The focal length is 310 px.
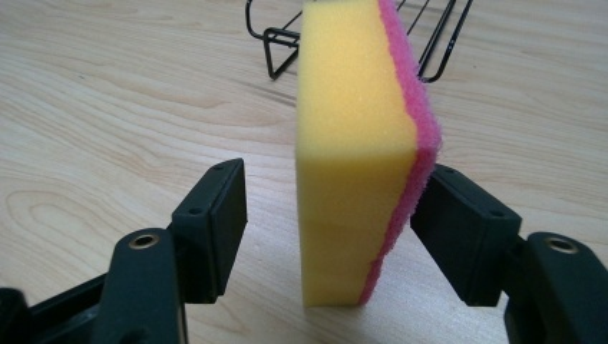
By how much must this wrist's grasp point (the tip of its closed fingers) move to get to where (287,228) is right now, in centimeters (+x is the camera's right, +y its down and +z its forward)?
(-1.8, 2.5, 6.0)

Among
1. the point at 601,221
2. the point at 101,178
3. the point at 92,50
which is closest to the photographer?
the point at 601,221

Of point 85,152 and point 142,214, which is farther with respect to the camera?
point 85,152

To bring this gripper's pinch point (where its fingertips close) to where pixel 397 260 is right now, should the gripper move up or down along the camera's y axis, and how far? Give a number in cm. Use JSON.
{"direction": "down", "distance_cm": 3.9}

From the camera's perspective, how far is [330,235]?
8.7 centimetres

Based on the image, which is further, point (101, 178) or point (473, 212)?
point (101, 178)

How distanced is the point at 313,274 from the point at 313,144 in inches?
2.55

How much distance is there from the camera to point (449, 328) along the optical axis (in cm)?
13.9

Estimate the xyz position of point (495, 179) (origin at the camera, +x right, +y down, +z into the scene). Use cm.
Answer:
(11.6, 0.5, 18.8)

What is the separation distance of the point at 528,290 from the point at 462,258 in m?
0.016

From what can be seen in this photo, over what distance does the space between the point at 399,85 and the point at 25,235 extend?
8.46 inches

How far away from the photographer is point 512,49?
0.899ft

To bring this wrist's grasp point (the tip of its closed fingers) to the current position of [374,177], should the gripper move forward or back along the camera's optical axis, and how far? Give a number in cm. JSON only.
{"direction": "back", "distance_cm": 4.7}

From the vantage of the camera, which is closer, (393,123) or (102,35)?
(393,123)

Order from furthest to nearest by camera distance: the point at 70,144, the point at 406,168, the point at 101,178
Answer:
the point at 70,144, the point at 101,178, the point at 406,168

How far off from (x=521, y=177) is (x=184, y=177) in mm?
208

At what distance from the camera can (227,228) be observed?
82 millimetres

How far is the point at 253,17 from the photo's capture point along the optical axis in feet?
1.070

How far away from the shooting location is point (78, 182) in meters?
0.197

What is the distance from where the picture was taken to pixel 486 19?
1.009 feet

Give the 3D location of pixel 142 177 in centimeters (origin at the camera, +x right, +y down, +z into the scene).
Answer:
(-10.3, 0.3, 19.9)

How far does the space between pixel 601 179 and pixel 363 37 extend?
19.4cm

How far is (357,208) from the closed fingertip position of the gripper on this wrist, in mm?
37

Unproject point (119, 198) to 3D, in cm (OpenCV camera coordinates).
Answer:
(-11.2, 1.6, 18.9)

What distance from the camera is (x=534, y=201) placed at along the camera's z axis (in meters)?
0.178

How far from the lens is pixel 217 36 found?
304mm
